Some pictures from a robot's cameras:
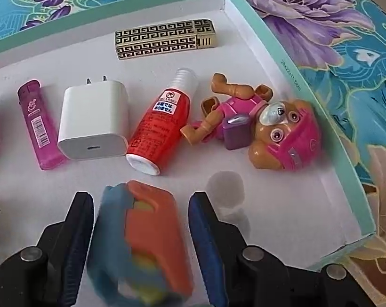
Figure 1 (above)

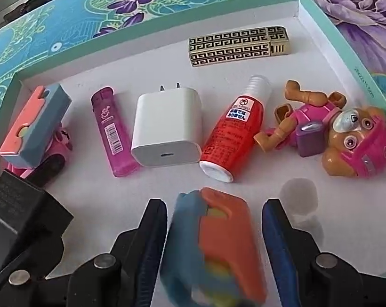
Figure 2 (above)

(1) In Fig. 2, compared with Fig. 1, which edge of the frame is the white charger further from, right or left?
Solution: left
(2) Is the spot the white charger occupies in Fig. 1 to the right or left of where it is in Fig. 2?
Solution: left
